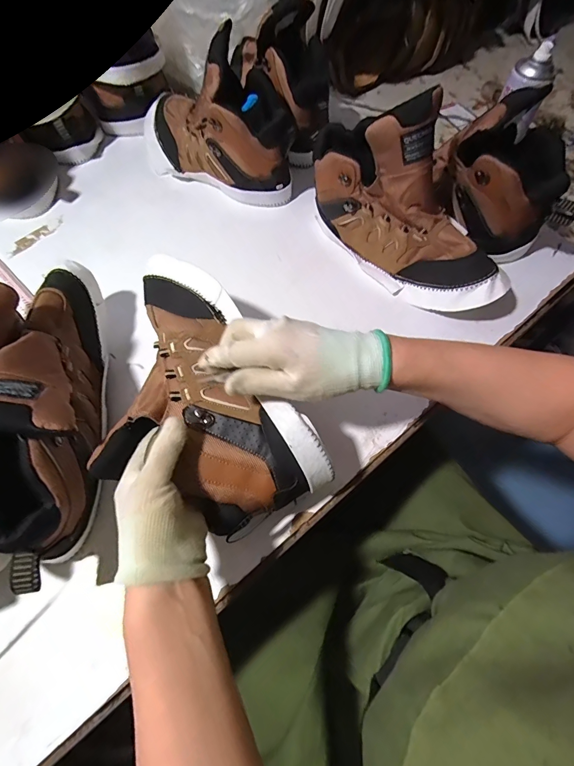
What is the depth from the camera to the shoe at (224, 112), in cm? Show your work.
Edge pixels: (230, 20), (231, 198)
Actual span across the view ≈ 26.3 cm
Apparent span = √((231 - 230)² + (198 - 20)²) = 178 px
Focal length ≈ 370 px
Distance = focal length · actual span / apparent span = 370 · 26.3 / 178 = 54.7 cm
